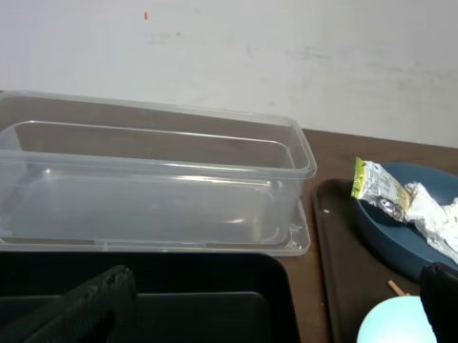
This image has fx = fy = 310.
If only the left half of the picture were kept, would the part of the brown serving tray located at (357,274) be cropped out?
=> yes
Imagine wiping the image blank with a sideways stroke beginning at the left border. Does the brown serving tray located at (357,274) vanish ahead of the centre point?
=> no
